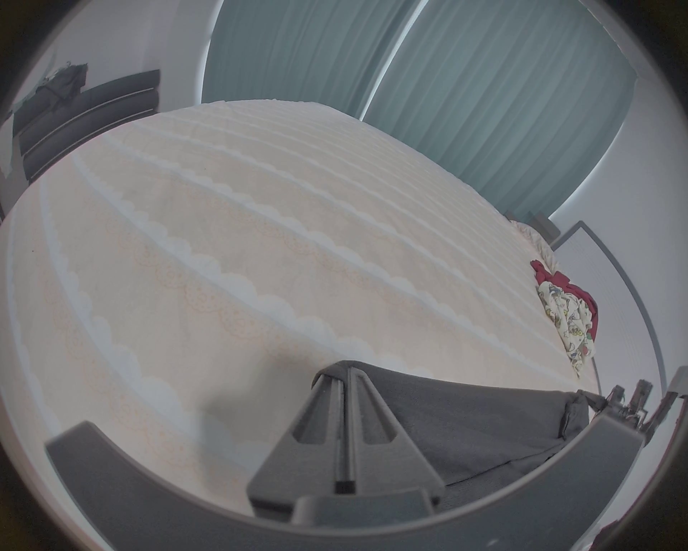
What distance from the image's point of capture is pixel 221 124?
259 mm

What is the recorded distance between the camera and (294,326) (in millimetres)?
111

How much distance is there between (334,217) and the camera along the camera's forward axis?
0.194 metres

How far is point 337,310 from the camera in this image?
130 millimetres

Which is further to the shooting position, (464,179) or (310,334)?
(464,179)

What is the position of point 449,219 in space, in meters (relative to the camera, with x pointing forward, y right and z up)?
(0.353, 0.225, 0.119)

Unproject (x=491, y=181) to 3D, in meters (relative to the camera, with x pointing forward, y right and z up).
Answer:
(1.122, 1.165, 0.735)

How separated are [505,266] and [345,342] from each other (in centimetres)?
45.5

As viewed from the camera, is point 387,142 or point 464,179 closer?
point 387,142

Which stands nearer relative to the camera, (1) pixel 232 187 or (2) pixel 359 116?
(1) pixel 232 187

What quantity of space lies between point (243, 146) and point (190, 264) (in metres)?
0.228

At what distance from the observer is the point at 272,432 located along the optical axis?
7.2 centimetres

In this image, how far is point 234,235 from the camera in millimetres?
133

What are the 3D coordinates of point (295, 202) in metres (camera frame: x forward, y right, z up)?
(0.185, -0.051, 0.077)

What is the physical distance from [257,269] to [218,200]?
89 millimetres

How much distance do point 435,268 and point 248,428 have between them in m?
0.230

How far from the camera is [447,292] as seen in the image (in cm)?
19.5

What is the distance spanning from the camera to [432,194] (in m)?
0.412

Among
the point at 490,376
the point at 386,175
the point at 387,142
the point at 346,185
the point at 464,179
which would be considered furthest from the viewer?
the point at 464,179

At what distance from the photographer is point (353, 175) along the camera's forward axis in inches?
11.35

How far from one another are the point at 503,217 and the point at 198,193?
4.722 ft

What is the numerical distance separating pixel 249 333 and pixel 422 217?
295mm

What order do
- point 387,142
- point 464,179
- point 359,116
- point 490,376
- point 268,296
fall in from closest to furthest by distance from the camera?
point 268,296, point 490,376, point 387,142, point 359,116, point 464,179
